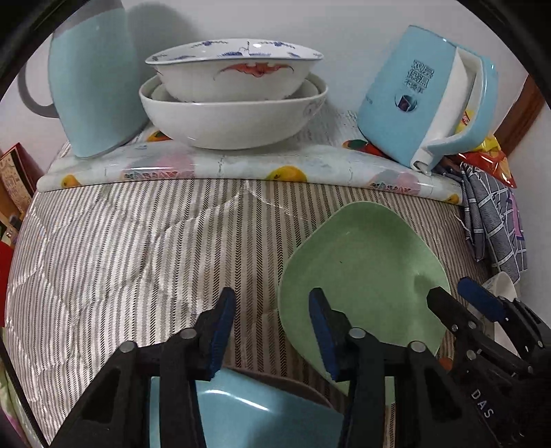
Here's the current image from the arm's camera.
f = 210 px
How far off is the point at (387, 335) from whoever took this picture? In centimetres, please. 14.5 centimetres or so.
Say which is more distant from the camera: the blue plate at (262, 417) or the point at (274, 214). The point at (274, 214) sits farther back.
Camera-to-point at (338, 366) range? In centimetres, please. 6.4 centimetres from the camera.
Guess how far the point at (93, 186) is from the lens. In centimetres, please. About 16.9 centimetres.
